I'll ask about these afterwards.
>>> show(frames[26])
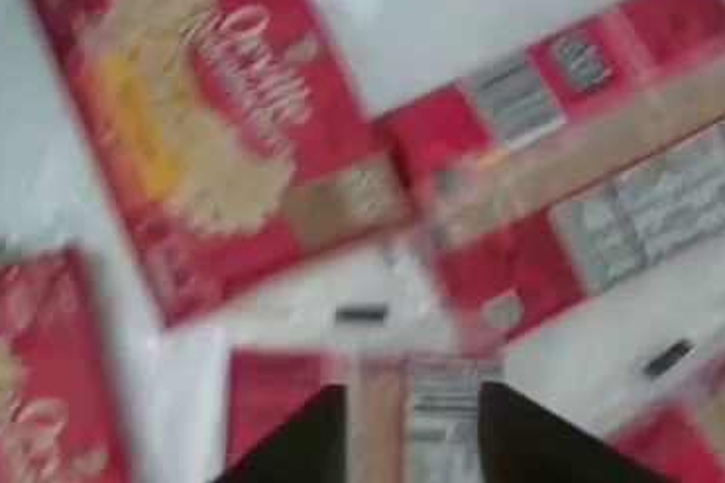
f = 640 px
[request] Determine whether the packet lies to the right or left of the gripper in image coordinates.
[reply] Left.
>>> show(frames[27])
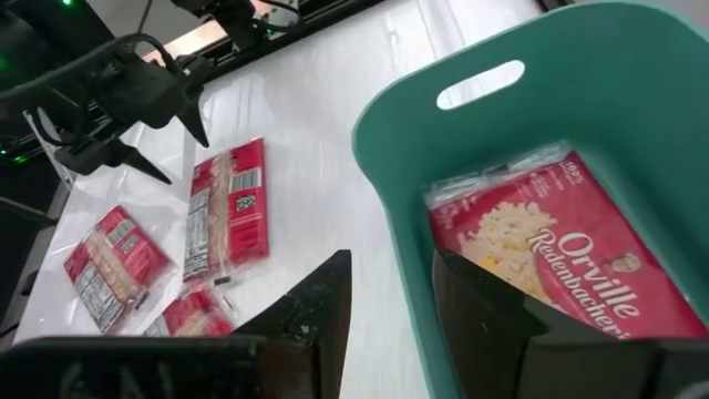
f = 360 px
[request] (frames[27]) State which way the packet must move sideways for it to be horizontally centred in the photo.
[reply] Right.
